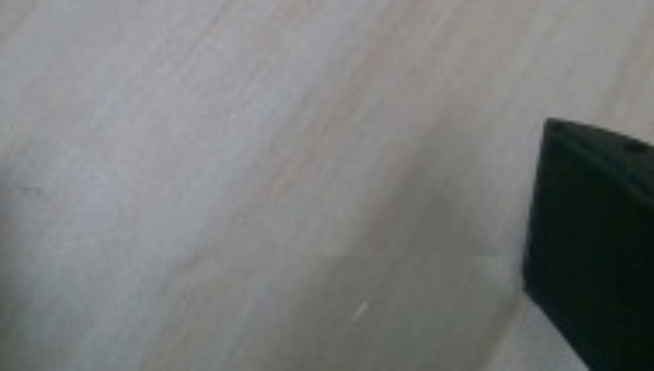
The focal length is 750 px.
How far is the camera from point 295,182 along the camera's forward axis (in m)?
0.113

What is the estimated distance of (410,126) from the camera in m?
0.120

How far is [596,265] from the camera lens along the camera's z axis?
0.089 m

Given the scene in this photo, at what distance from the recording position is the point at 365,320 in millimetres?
109

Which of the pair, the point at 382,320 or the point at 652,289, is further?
the point at 382,320

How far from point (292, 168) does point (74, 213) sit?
0.107 feet

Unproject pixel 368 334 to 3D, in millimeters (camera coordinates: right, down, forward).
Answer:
(5, 20, 109)

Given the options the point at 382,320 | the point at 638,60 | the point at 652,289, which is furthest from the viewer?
the point at 638,60

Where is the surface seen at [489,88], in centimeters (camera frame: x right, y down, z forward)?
(2.5, -1.5, 12.5)

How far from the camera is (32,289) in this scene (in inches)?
3.92

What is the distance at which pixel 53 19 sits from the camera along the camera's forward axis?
111 millimetres

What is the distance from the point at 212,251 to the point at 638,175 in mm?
54

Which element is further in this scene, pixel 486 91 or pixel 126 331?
pixel 486 91

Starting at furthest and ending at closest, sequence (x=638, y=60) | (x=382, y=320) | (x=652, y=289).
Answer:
(x=638, y=60), (x=382, y=320), (x=652, y=289)

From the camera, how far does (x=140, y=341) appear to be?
0.101 metres

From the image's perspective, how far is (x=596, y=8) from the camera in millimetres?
133

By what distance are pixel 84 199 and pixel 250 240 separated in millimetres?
25

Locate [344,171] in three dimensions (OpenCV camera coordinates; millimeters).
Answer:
(2, -2, 115)

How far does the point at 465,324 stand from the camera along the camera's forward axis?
0.113 meters

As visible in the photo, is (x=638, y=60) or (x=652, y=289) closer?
(x=652, y=289)
